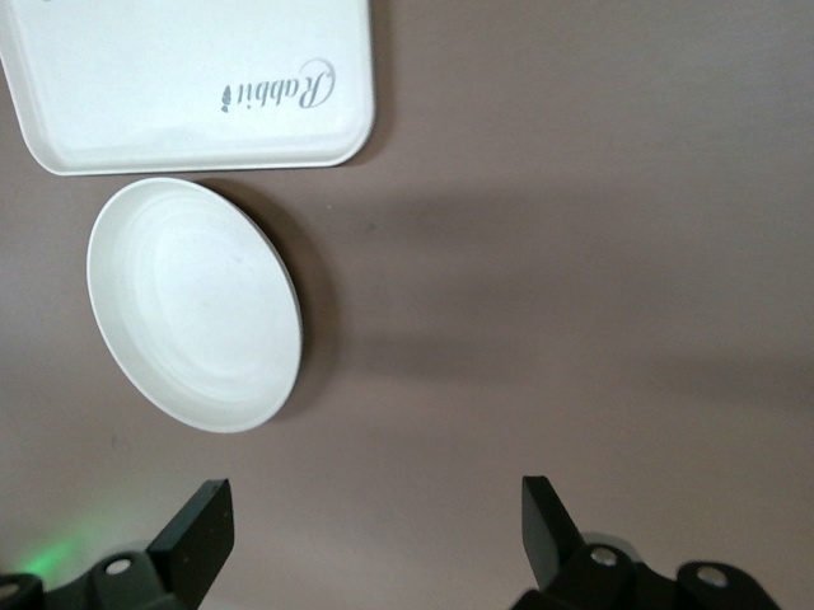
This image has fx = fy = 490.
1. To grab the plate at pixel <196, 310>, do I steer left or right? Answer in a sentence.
To center on the plate at pixel <196, 310>, the arm must translate left.
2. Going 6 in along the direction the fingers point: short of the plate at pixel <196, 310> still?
Yes.
